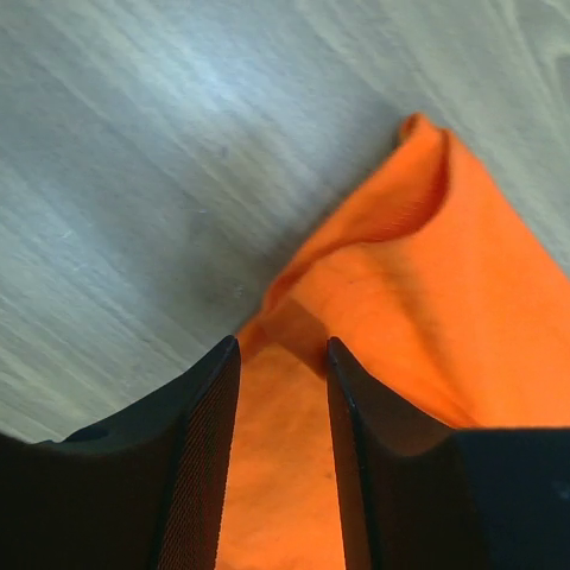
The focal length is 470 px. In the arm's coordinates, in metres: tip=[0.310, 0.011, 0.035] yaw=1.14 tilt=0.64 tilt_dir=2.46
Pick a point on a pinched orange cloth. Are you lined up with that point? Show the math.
Pinched orange cloth: pixel (424, 272)
Spot straight below the gripper: (274, 334)
Gap right in the image ~ 0.053 m
Gap up in the image ~ 0.020 m
Image right, in the arm's axes = (cos(yaw), sin(yaw)) = (cos(1.14), sin(1.14)) = (0.418, 0.909)
Image up, in the arm's axes = (-sin(yaw), cos(yaw)) = (-0.909, 0.418)
Move = gap right * image right + gap up * image up = 0.053 * (0.418, 0.909) + 0.020 * (-0.909, 0.418) = (0.004, 0.057) m
Target = tip + move = (0.310, 0.011) + (0.004, 0.057) = (0.314, 0.068) m
Distance to move = sqrt(0.004**2 + 0.057**2) = 0.057 m
Lined up (within 0.02 m)? 0.057 >= 0.02, so no
